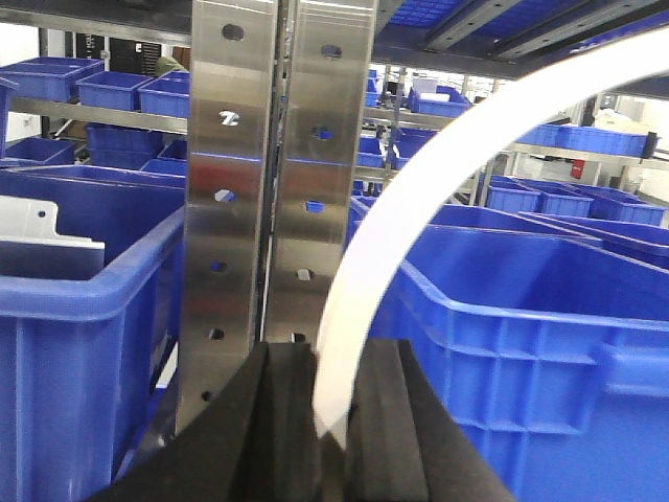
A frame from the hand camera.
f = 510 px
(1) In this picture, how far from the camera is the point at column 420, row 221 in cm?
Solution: Approx. 9.6 centimeters
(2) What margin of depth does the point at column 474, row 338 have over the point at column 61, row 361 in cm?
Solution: Approx. 4.3 centimeters
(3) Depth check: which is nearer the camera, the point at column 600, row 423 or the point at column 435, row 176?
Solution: The point at column 435, row 176
